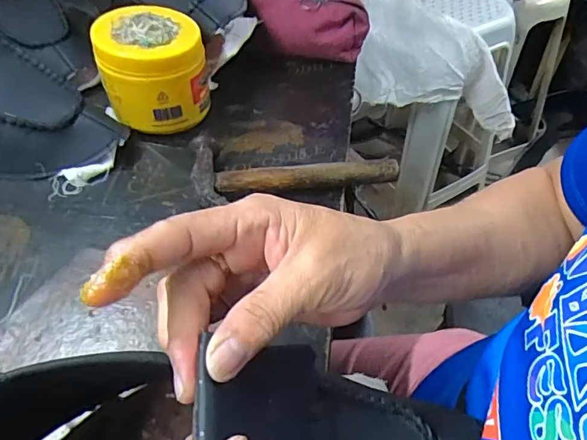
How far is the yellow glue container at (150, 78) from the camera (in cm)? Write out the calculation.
Endpoints: (149, 5), (149, 134)
Real size ~ 12.7 cm
Size in pixels = 134 - 5 = 129 px
Focal length ~ 480 px
Depth = focal length * real size / size in pixels = 480 * 12.7 / 129 = 47.3 cm
